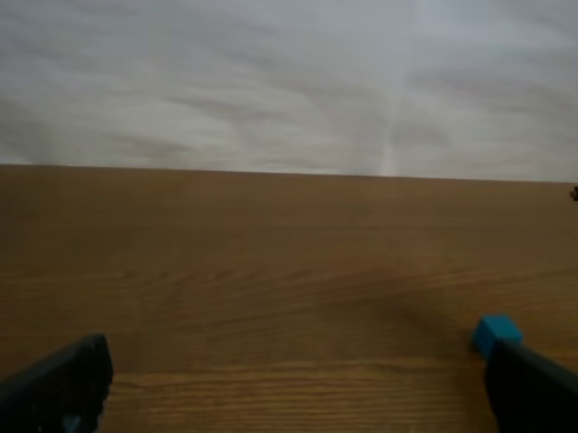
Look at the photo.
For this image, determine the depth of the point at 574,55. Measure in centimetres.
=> 60.7 centimetres
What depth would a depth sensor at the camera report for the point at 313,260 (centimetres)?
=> 44.0 centimetres
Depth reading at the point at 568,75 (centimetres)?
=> 62.3 centimetres
